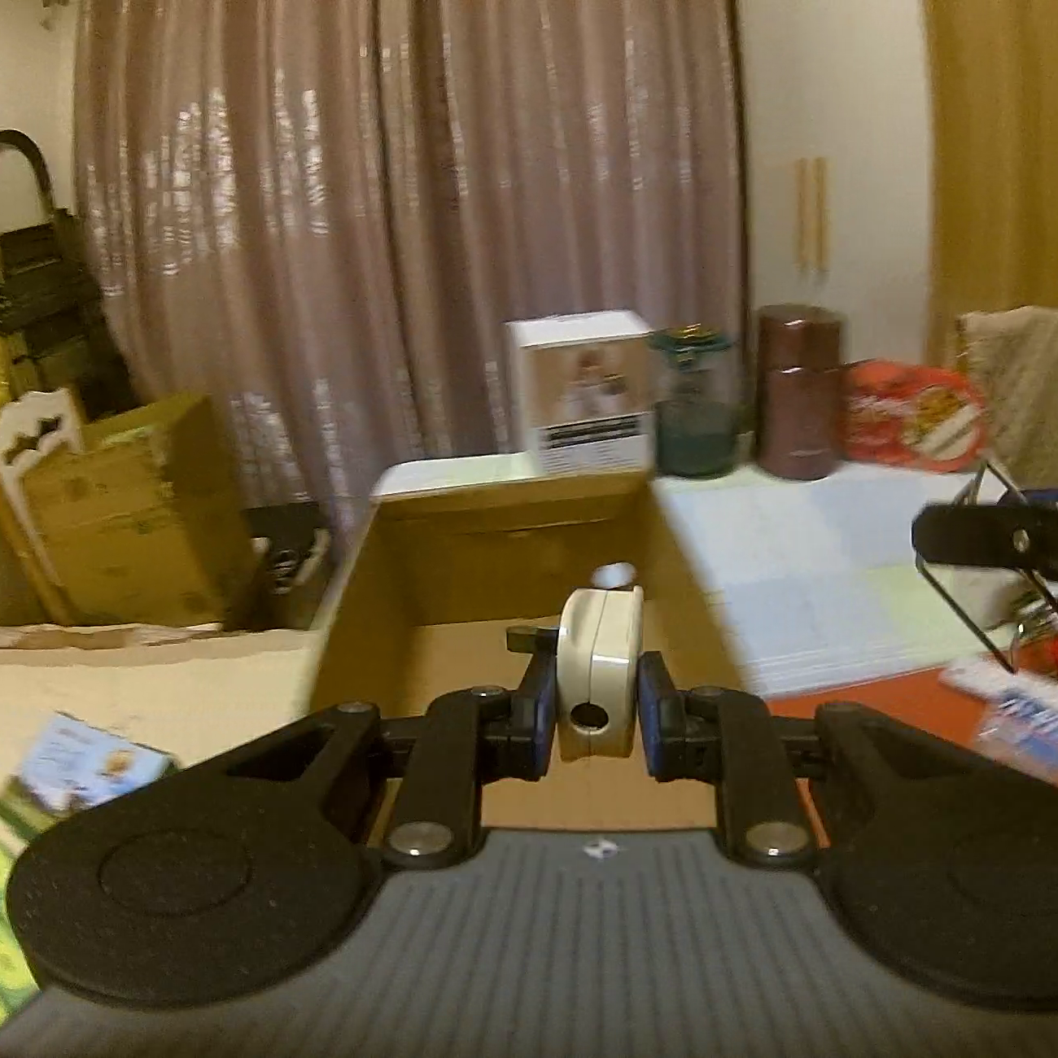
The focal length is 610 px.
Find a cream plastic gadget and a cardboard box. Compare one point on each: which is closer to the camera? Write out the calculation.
Cream plastic gadget: at (600, 633), depth ≈ 13.4 cm
Cardboard box: at (582, 373), depth ≈ 61.4 cm
Comparison: 13.4 < 61.4
Answer: cream plastic gadget
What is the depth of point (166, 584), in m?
0.932
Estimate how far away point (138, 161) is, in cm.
109.9
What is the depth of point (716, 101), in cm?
124.1
